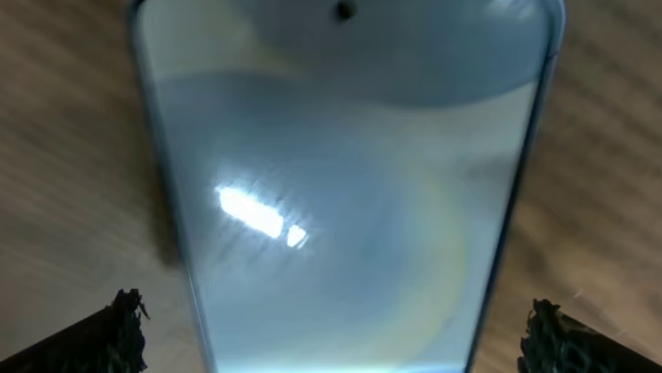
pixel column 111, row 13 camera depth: 3.0 inches
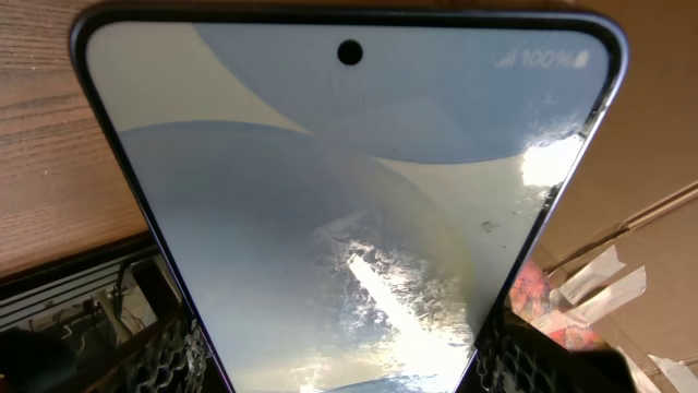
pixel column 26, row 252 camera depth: 11.0 inches
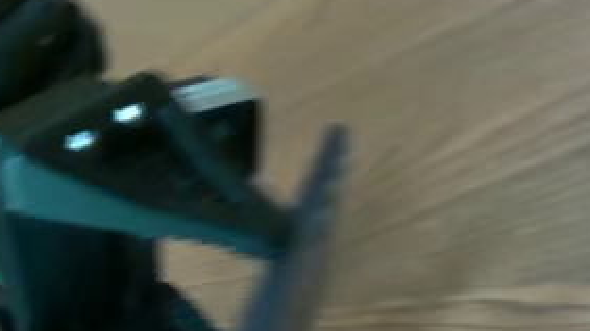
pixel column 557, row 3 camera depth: 17.8 inches
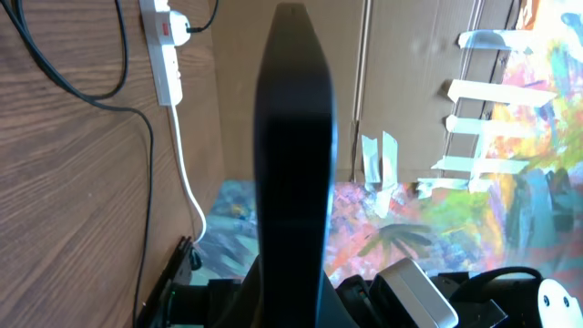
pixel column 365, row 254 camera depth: 46.6 inches
